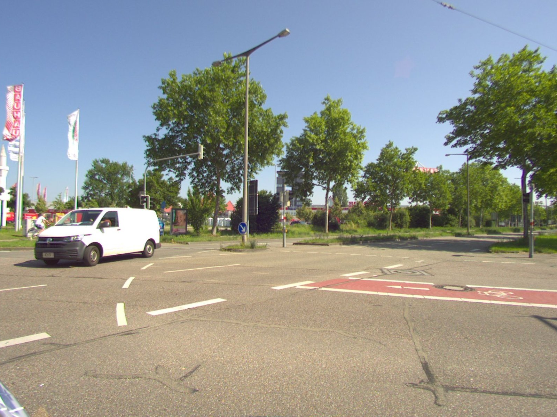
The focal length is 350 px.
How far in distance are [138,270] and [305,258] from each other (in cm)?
761

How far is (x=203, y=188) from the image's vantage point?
3056 centimetres

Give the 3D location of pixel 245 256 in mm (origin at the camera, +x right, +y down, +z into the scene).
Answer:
(-1570, 2213, 16431)

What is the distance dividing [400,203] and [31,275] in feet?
158

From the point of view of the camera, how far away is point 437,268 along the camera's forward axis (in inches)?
537

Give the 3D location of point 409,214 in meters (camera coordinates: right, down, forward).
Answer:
(26.15, 1.09, 70.73)

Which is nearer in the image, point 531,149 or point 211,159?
point 531,149

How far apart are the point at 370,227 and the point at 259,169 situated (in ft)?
112

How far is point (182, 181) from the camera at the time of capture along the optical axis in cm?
2838

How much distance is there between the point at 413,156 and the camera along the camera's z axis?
4784 cm

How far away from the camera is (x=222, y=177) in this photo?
26.2 metres

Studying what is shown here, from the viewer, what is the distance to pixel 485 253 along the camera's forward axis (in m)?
21.9

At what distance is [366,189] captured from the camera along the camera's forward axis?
47.3m

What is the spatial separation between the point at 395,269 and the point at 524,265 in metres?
6.91

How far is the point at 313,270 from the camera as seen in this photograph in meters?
12.1

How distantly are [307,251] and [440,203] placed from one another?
167 feet

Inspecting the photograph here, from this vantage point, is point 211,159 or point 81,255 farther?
point 211,159

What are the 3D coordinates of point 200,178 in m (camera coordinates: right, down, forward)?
(-6.63, -2.44, 29.16)

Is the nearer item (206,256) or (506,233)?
(206,256)

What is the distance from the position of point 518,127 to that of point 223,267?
735 inches

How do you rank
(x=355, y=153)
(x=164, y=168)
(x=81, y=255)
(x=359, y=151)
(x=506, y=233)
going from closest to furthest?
1. (x=81, y=255)
2. (x=164, y=168)
3. (x=359, y=151)
4. (x=355, y=153)
5. (x=506, y=233)

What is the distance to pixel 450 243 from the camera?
103ft

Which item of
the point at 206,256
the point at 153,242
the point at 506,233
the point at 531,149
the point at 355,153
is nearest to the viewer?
the point at 153,242
